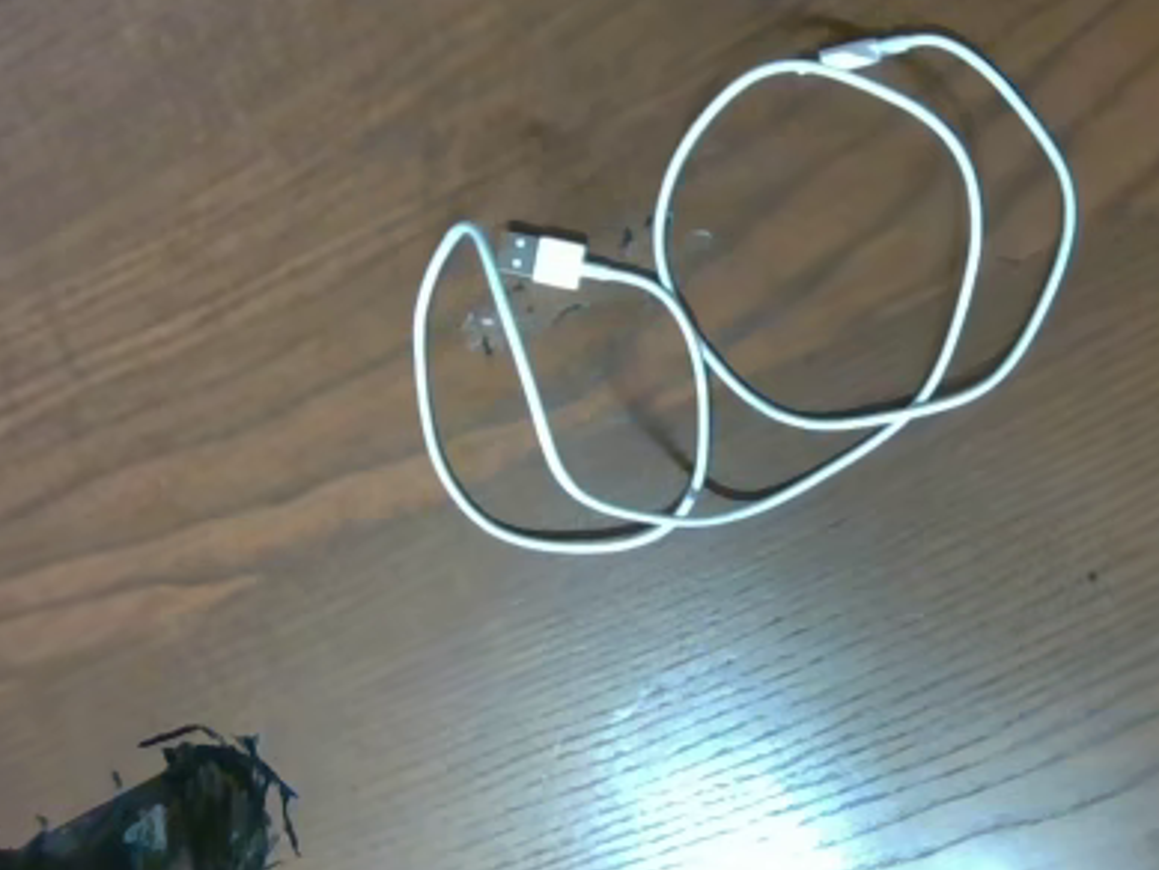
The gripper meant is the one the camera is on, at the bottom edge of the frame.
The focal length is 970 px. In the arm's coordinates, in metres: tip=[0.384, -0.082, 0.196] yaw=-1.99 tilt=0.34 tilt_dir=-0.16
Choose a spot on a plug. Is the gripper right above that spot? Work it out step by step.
Plug: at (537, 257)
Where the gripper would land: (786, 524)
Error right in the picture ≈ -0.075 m
Error up in the picture ≈ 0.080 m
Picture right, in the arm's axes = (cos(yaw), sin(yaw)) = (cos(-1.99), sin(-1.99)) = (-0.407, -0.913)
Picture up, in the arm's axes = (-sin(yaw), cos(yaw)) = (0.913, -0.407)
Move = error right × picture right + error up × picture up = -0.075 × (-0.407, -0.913) + 0.080 × (0.913, -0.407) = (0.104, 0.036) m
Goal = tip + move = (0.384, -0.082) + (0.104, 0.036) = (0.488, -0.046) m
Length of the move = √(0.104² + 0.036²) = 0.110 m
Lined up (within 0.02 m)? 0.110 ≥ 0.02, so no
